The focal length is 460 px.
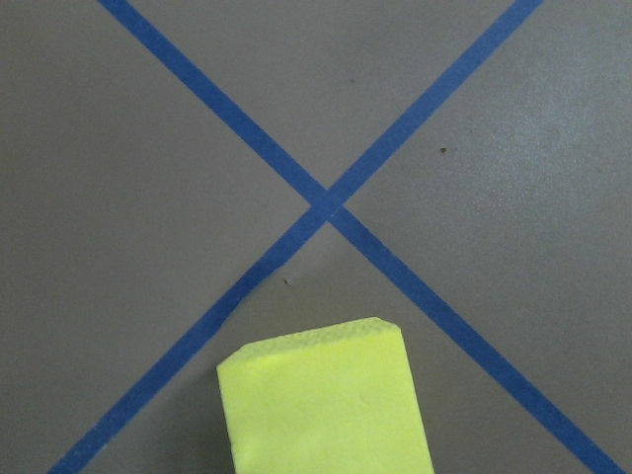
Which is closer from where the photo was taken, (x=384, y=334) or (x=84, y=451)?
(x=384, y=334)

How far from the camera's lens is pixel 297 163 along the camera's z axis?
21.3 centimetres

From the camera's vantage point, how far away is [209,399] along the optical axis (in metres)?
0.201

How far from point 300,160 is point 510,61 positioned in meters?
0.112

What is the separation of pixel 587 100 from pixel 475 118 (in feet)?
0.180

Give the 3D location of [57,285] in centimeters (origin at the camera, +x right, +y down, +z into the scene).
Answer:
(-11.7, 2.3, 20.6)

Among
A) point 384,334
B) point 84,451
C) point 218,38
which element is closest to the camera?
point 384,334

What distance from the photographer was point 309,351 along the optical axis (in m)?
0.145

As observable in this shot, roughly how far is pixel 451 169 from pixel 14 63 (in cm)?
21.5

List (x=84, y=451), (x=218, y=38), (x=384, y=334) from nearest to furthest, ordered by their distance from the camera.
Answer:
(x=384, y=334), (x=84, y=451), (x=218, y=38)

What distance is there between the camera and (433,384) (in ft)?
0.664

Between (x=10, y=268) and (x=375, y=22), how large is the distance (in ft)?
0.676

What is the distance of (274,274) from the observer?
20.7 centimetres

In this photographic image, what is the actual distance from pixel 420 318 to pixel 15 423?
185mm

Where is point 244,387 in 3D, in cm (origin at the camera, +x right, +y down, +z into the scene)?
(-2.3, 4.8, 14.4)

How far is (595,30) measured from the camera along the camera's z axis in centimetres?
22.1

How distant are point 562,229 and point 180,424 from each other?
19.4 centimetres

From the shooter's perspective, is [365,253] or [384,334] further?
[365,253]

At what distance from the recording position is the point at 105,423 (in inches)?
7.86

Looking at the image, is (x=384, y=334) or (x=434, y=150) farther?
(x=434, y=150)

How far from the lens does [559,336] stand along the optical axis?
0.673ft

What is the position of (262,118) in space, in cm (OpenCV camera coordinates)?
(-2.5, -5.5, 21.5)

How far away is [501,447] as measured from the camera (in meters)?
0.200
